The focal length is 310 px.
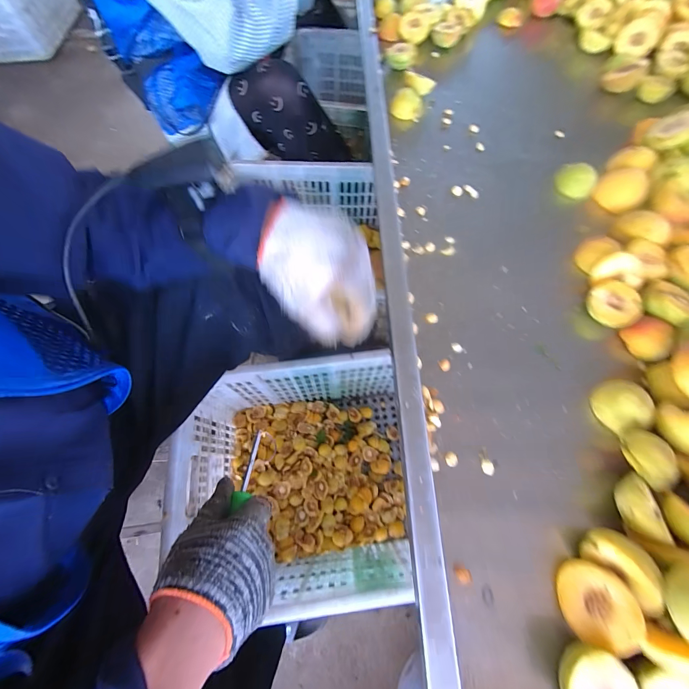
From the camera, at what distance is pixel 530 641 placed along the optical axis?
0.301m

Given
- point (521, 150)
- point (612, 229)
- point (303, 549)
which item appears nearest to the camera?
point (612, 229)

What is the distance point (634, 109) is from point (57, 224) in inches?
37.74

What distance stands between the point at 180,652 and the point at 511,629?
0.297 m

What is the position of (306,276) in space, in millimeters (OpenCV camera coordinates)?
(-32, -56, 260)

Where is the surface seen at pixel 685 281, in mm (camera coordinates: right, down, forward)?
(459, -85, 421)

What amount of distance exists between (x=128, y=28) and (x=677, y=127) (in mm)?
1039

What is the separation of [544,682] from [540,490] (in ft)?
0.540

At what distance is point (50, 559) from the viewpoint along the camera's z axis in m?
0.249

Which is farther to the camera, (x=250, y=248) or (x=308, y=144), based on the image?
(x=308, y=144)

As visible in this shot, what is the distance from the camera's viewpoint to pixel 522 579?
31.6cm

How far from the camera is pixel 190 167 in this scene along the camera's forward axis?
0.793 ft

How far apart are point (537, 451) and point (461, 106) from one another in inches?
25.05

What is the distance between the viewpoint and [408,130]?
59.3 centimetres

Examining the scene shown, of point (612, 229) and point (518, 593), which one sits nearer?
point (518, 593)

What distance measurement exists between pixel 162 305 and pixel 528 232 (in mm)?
536

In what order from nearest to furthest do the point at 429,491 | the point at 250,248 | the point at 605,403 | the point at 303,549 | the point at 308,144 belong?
1. the point at 250,248
2. the point at 429,491
3. the point at 605,403
4. the point at 303,549
5. the point at 308,144

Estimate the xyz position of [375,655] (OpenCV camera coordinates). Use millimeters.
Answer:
(61, 609, 611)

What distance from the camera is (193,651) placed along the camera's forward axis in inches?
8.81

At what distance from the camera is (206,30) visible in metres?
0.580

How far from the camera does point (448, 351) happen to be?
1.361 ft

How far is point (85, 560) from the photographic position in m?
0.272
